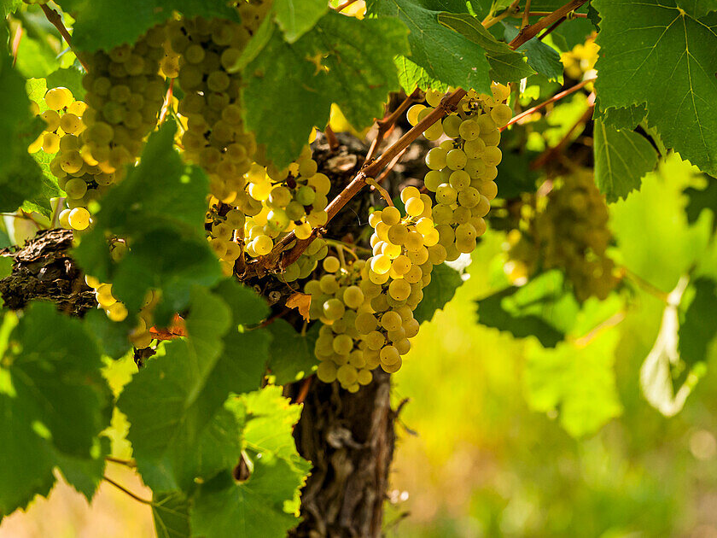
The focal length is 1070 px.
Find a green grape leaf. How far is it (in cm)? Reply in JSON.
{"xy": [686, 62], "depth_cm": 70.2}
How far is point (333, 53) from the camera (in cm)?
61.2
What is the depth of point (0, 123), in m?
0.52
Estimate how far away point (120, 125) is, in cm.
61.1
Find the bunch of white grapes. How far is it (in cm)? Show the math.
Location: (375, 295)
Edge pixels: (329, 382), (425, 195)
Apparent size = √((425 - 329)² + (382 - 195)²) = 210 px
Physical size ≈ 13.9 cm
Depth = focal length × physical size / apparent size = 1070 × 13.9 / 210 = 70.8 cm
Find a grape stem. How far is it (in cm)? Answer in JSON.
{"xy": [420, 127], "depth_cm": 69.7}
